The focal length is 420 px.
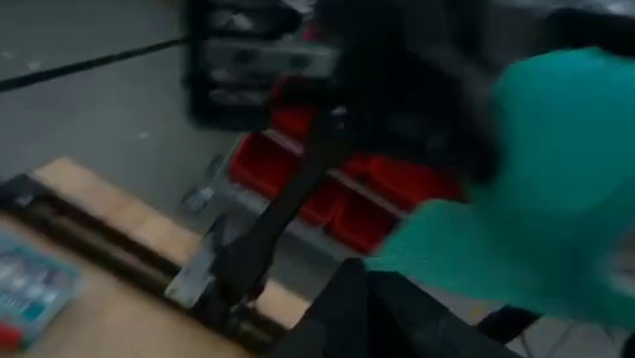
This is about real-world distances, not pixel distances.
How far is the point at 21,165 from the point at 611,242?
2080 mm

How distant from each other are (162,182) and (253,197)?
1.626 ft

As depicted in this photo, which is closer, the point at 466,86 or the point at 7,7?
the point at 466,86

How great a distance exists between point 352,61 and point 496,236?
8.5 cm

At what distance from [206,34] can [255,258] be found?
1.634ft

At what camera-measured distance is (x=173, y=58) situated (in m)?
3.48

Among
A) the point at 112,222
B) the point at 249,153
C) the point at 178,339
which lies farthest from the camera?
the point at 249,153

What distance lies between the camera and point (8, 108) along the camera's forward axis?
1.95 metres

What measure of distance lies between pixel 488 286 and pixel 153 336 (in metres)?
0.59

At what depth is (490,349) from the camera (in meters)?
0.06

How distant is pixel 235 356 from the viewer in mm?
649

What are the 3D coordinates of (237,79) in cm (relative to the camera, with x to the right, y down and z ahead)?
(-3.2, -3.9, 16.9)

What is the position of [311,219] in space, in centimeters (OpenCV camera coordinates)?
(-3.2, 21.0, 213.7)

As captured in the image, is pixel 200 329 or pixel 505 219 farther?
pixel 200 329

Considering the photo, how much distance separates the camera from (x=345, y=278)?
87 mm

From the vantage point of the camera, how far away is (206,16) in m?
0.16

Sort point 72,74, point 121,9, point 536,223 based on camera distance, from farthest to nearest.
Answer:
1. point 121,9
2. point 72,74
3. point 536,223

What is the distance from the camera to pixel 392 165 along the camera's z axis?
2.10m

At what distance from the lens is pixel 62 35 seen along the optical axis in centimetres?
276.9

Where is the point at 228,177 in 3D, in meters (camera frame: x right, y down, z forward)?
(-0.430, -0.007, 2.037)

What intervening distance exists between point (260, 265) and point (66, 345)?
0.27 meters

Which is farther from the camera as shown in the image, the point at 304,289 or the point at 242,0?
the point at 304,289

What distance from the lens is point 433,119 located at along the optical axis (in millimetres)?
151
